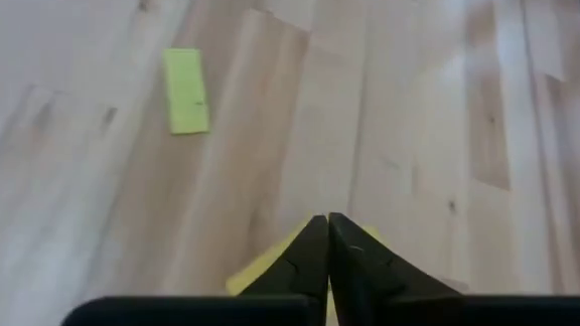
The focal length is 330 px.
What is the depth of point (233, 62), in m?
0.200
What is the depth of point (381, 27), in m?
0.256
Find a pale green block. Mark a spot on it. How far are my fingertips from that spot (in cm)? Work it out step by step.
Where the fingertips would meet: at (330, 226), depth ~ 11.0 cm
Pale green block: at (182, 59), depth ~ 18.4 cm
Ahead = object depth - fingertip depth = 18.4 - 11.0 = 7.4 cm
Right of the fingertips ~ -7.7 cm
Down from the fingertips ~ -8.1 cm
Distance = sqrt(ahead**2 + right**2 + down**2) = sqrt(7.4**2 + (-7.7)**2 + (-8.1)**2) = 13.4 cm
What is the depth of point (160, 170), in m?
0.166
